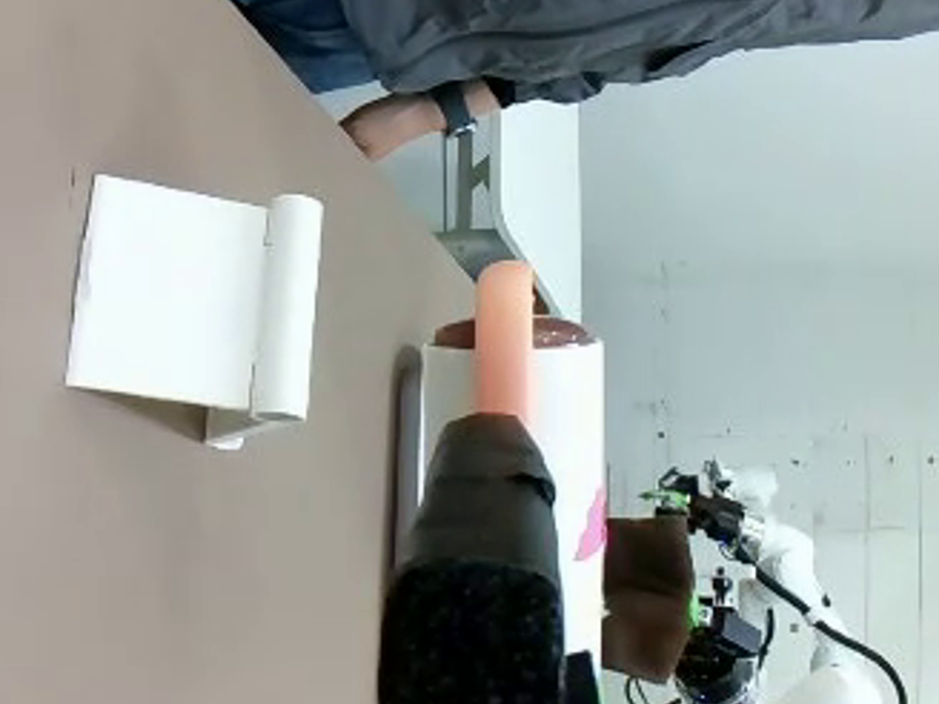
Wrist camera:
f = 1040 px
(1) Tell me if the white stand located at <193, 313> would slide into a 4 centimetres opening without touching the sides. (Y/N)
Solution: N
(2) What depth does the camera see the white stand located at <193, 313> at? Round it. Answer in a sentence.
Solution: Seen from the camera, the white stand located at <193, 313> lies at a depth of 47 centimetres.
